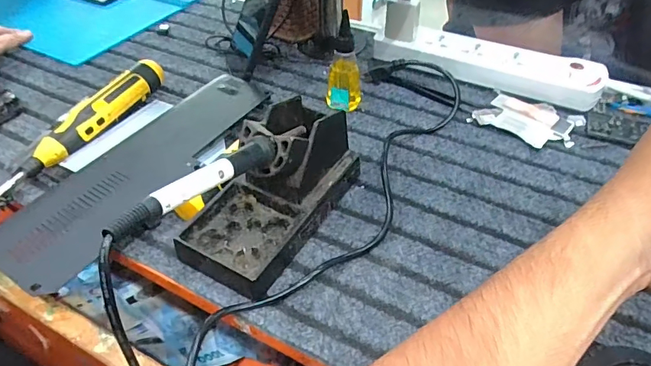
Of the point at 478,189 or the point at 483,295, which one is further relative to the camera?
the point at 478,189

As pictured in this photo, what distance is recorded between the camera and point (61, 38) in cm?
63.8

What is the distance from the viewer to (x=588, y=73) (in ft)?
1.649

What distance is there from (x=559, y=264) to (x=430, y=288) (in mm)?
132

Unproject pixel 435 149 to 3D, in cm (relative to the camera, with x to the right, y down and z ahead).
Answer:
(11.0, -3.3, 46.3)

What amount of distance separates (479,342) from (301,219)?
0.179 meters

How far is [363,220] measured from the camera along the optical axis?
395 millimetres

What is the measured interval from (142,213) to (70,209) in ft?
0.601

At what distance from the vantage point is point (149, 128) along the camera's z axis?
1.562 ft

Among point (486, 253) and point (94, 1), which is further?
point (94, 1)

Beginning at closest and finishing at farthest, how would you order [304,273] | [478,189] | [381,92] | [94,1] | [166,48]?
1. [304,273]
2. [478,189]
3. [381,92]
4. [166,48]
5. [94,1]

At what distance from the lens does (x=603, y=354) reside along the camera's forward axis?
297mm

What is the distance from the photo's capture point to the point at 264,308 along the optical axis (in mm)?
334

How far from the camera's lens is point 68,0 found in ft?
2.364

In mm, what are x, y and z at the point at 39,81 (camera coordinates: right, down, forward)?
(-344, -121, 559)

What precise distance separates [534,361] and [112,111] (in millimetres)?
434

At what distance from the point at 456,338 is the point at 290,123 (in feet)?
0.802

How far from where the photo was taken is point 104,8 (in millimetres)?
705

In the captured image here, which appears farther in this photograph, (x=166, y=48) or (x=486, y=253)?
(x=166, y=48)

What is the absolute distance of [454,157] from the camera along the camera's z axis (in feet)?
1.486

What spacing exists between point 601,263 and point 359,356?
15.8 cm

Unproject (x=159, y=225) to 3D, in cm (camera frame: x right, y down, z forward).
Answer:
(-14.0, 3.6, 39.3)

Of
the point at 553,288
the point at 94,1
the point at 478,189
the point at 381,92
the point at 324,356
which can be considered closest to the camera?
the point at 553,288
